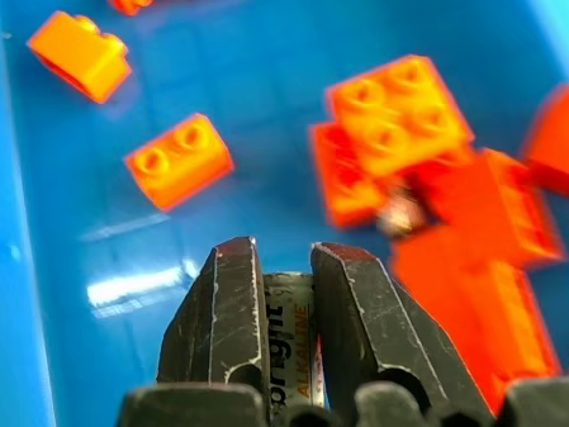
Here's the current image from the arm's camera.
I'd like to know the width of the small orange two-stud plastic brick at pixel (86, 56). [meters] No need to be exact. 0.02 meters
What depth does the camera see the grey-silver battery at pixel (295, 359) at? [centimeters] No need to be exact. 10 centimeters
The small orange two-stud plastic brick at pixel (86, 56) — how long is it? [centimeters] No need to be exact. 3 centimeters
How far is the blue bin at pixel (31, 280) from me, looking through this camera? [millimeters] 168 millimeters
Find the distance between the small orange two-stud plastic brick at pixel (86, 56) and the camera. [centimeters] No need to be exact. 18 centimeters
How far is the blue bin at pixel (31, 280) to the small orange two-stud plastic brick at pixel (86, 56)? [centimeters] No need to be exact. 8 centimeters
